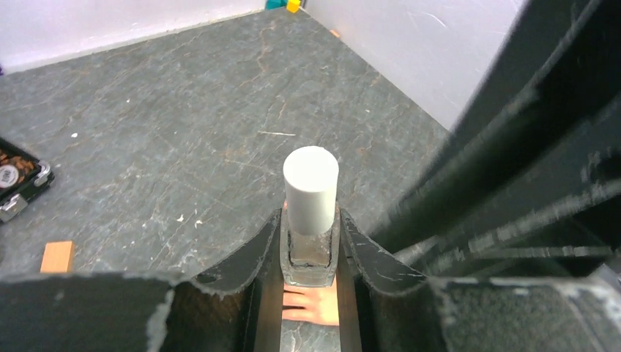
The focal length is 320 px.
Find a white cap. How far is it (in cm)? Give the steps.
Pixel: (311, 165)
Endpoints: (285, 190), (336, 190)
Apparent span = 336 − 285 = 51 px
Real span ≈ 1.4 cm
Depth = focal length × real span / apparent span = 320 × 1.4 / 51 = 8.8 cm
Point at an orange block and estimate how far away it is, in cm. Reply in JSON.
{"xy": [57, 263], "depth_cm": 35.7}
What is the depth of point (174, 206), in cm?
44.9
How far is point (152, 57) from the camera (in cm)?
58.8
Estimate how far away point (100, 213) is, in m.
0.412
